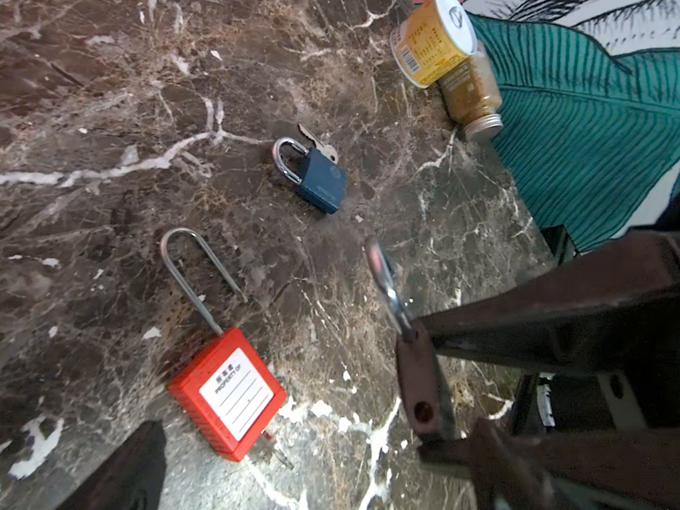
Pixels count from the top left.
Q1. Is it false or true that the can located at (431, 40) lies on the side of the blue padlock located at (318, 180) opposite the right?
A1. False

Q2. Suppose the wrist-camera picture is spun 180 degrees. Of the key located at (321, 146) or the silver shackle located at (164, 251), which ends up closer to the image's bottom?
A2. The key

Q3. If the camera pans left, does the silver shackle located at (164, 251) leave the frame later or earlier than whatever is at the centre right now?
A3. Later

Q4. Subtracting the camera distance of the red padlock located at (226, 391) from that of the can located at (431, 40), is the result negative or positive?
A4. Positive

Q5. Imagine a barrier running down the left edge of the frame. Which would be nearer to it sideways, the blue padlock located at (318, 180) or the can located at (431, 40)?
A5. The blue padlock

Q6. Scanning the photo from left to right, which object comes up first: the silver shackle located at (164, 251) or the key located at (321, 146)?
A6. The silver shackle

